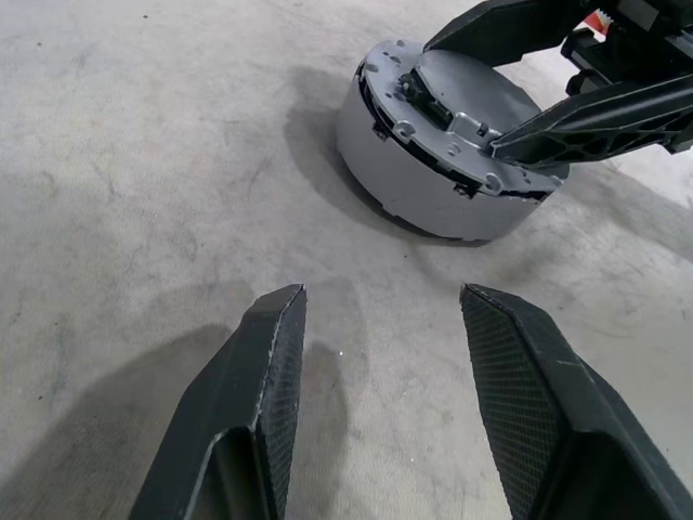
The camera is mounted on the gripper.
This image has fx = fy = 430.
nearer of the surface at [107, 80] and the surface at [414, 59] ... The surface at [107, 80]
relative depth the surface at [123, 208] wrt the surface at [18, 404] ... 3.7 cm
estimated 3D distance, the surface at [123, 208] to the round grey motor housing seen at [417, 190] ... 9.7 cm
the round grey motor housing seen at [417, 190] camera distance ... 15.2 cm
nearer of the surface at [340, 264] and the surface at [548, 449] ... The surface at [548, 449]
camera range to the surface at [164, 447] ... 6.1 cm
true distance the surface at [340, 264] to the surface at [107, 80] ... 11.1 cm
